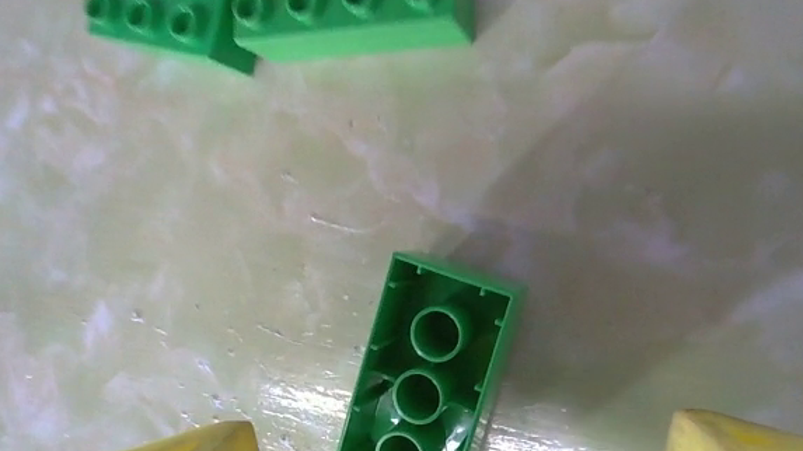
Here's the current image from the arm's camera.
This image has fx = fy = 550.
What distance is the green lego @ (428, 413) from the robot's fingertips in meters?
0.043 m.

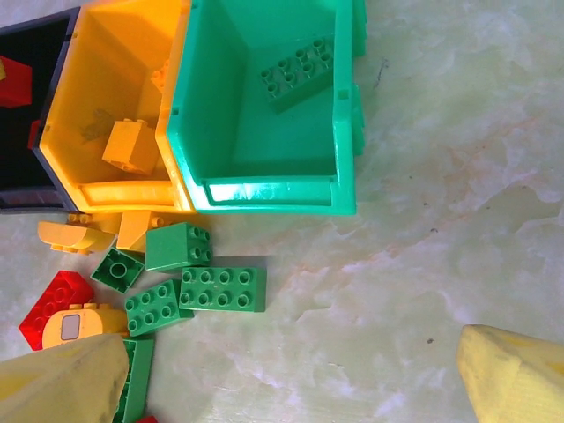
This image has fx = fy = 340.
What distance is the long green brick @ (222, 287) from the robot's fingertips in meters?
0.168 m.

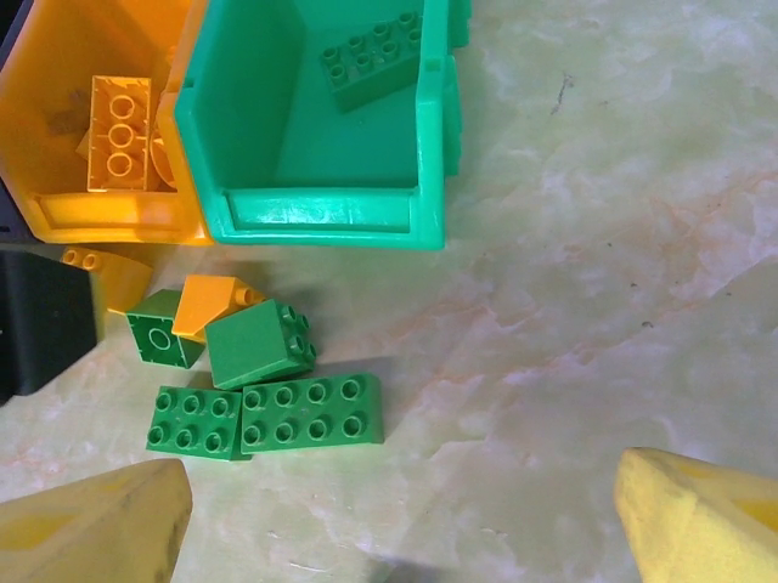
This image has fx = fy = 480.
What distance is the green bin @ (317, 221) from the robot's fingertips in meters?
0.157 m.

